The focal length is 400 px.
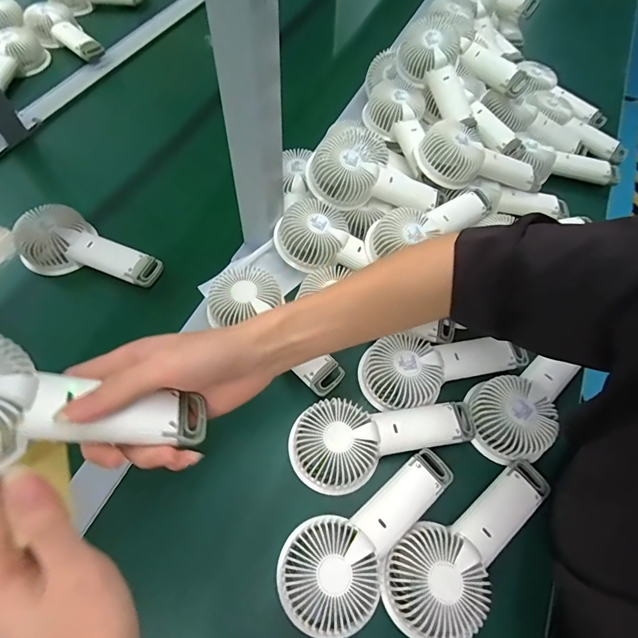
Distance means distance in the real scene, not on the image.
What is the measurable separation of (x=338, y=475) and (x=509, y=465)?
172 mm

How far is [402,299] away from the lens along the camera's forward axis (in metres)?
0.36

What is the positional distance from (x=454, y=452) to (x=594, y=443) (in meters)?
0.15

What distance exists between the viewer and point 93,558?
20.9 centimetres

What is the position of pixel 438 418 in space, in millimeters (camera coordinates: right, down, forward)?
(120, 100, 404)

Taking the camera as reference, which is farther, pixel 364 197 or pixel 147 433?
pixel 364 197

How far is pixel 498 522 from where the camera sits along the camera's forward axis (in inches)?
14.09

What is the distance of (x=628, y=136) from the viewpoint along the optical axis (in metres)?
1.68

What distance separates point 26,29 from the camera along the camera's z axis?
0.67 m

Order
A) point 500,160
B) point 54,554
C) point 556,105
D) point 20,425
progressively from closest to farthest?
point 54,554, point 20,425, point 500,160, point 556,105

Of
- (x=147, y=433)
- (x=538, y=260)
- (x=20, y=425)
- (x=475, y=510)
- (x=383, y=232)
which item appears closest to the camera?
(x=20, y=425)

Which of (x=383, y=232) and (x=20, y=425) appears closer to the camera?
(x=20, y=425)

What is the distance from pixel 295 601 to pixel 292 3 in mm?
1766

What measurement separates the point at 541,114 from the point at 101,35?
831 mm

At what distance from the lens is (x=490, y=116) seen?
22.67 inches

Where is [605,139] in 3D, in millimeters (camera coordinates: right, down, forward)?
(440, -275, 619)

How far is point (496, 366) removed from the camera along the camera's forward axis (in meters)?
0.44

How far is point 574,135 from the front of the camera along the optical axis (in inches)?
24.30

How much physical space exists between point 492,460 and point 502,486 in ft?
0.12

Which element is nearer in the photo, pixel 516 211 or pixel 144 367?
pixel 144 367

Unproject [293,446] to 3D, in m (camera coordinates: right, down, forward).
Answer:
(-0.025, 0.123, 0.391)

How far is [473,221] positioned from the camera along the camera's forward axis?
1.671 ft

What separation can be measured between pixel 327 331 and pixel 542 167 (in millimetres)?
476
